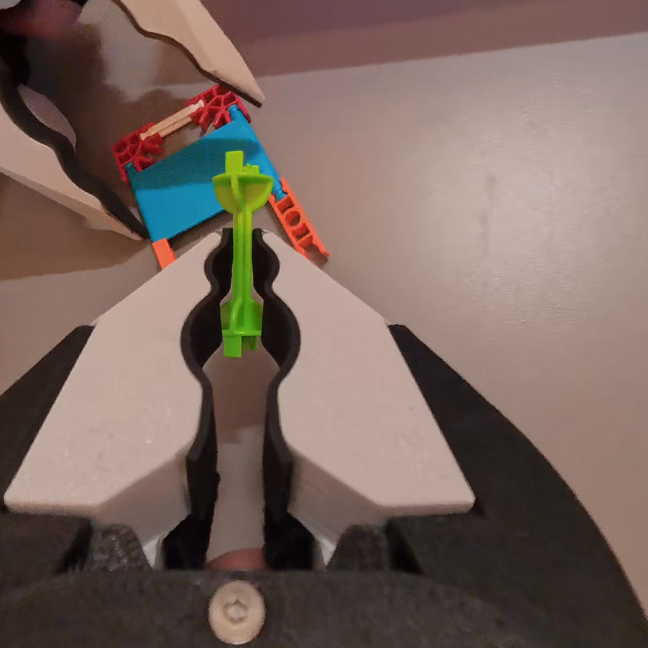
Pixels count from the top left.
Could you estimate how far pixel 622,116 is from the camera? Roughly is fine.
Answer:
Its depth is about 19 centimeters.
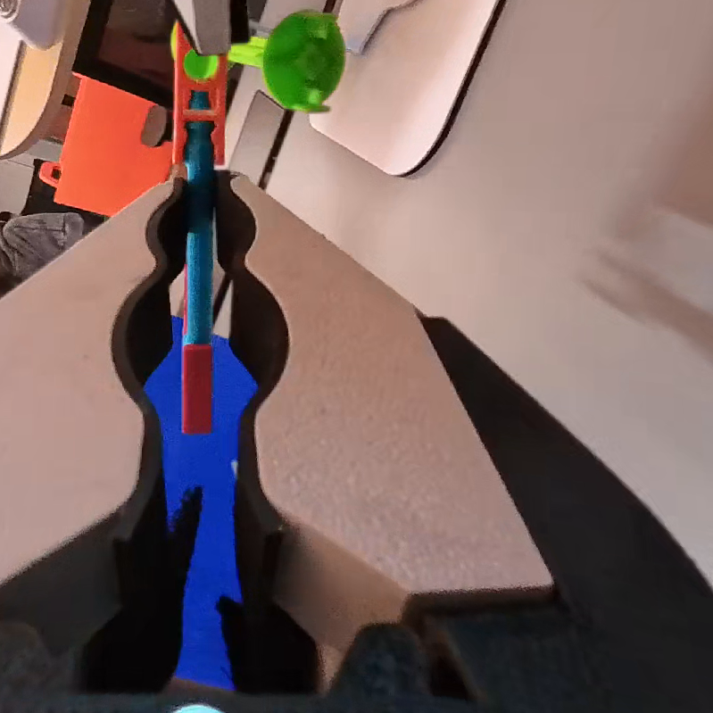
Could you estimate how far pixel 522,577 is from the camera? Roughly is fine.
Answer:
Its depth is about 7 centimeters.
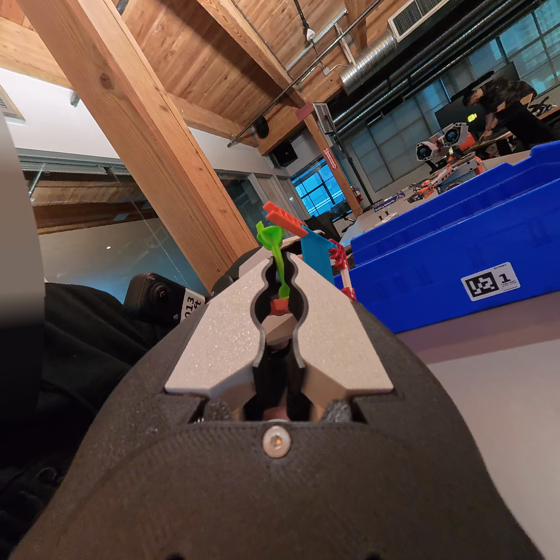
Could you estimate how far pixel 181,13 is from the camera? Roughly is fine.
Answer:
Its depth is about 231 centimeters.
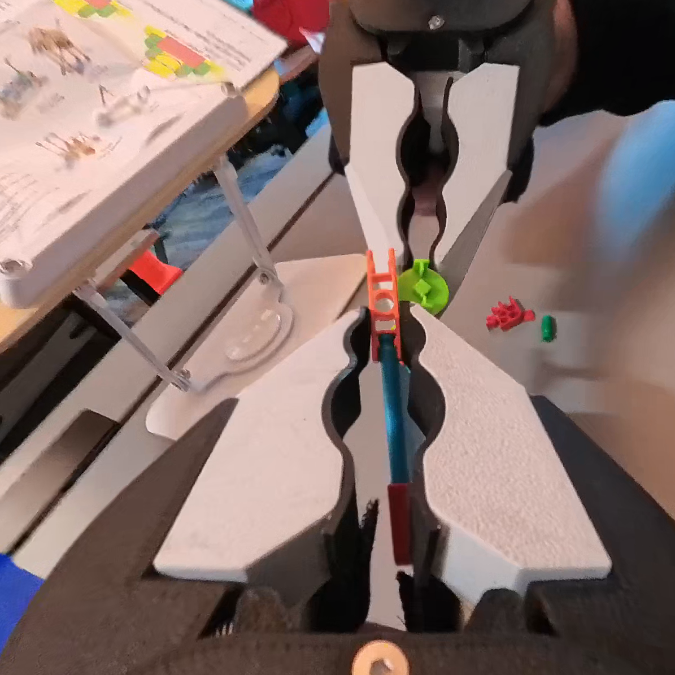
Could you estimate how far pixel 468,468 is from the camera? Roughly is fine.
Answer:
Its depth is about 8 centimeters.
